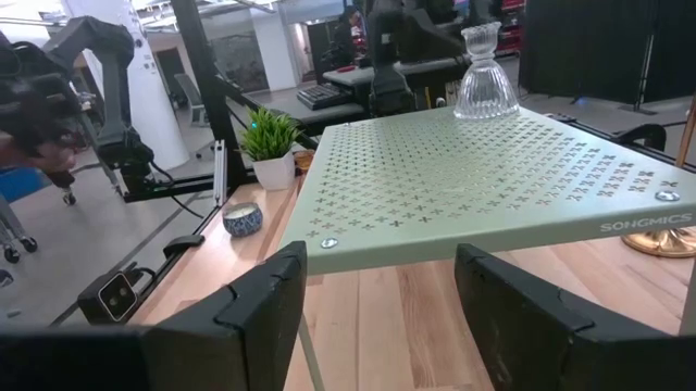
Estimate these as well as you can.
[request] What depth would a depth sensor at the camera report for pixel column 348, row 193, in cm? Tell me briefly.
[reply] The depth is 25cm.
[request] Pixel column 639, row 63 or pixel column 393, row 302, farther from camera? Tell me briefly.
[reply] That's pixel column 639, row 63.
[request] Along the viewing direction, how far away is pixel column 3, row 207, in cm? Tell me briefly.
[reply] It's roughly 282cm from the lens.
